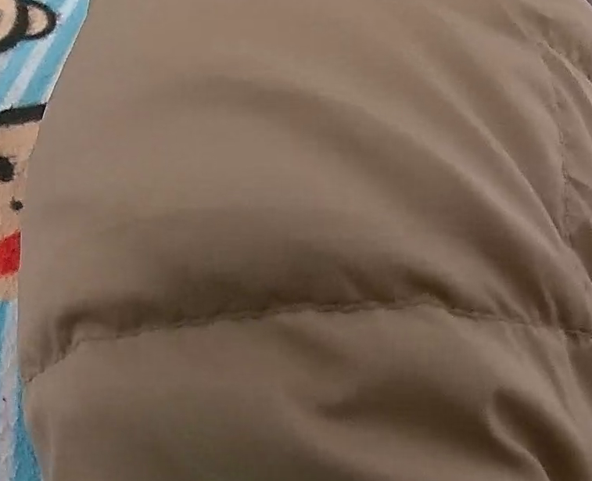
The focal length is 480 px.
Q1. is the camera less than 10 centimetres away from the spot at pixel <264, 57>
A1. yep

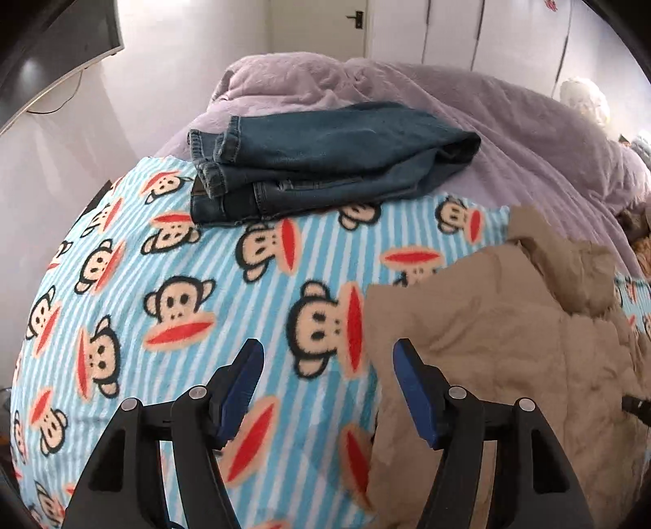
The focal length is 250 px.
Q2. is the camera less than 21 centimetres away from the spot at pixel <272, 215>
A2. nope

